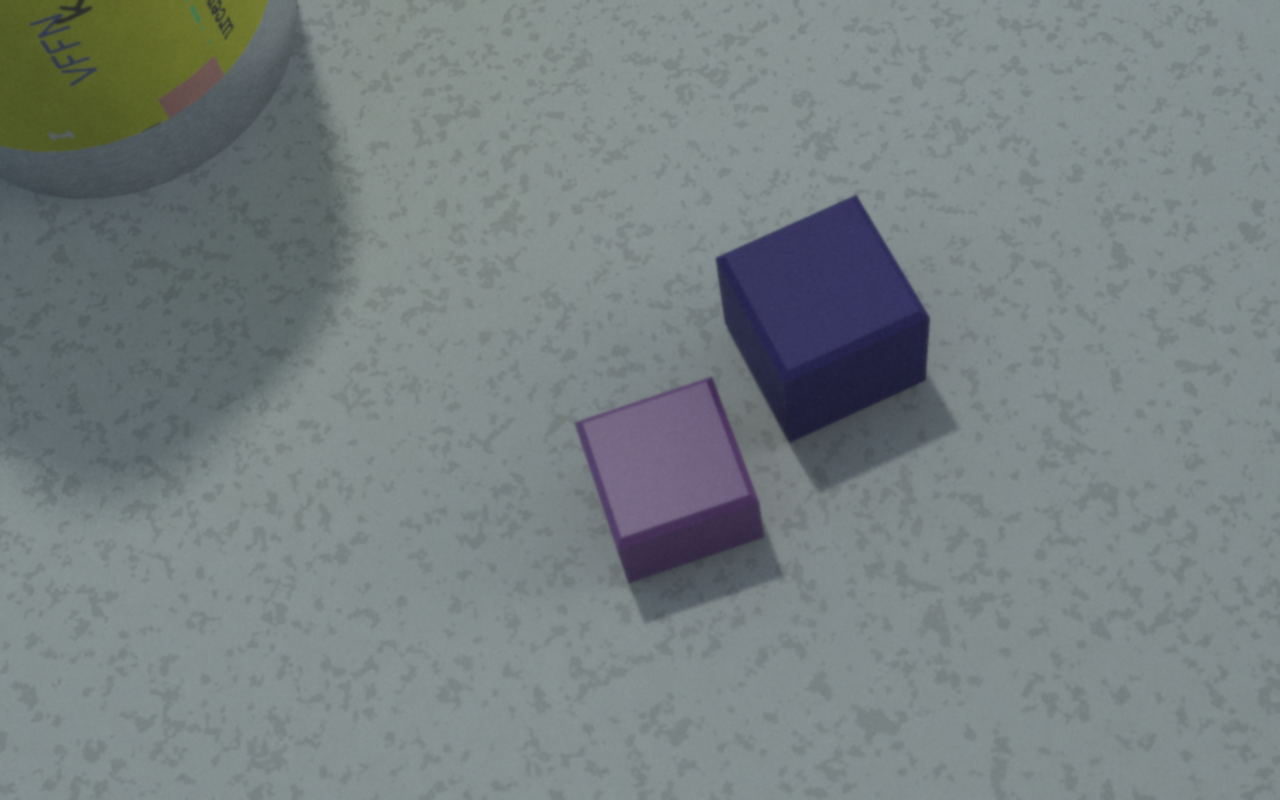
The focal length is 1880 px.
(1) What's the depth to the point at [243, 23]? Tell me briefly.
Solution: From the viewpoint of this photo, the point at [243, 23] is 0.309m away.
(2) From the camera, how far is the block at pixel [824, 317]? Tell me briefly.
Solution: The block at pixel [824, 317] sits 0.270m from the camera.
(3) dist the point at [221, 87] to the block at pixel [824, 317]? Tell me briefly.
Solution: From the point at [221, 87] to the block at pixel [824, 317] it is 0.112m.
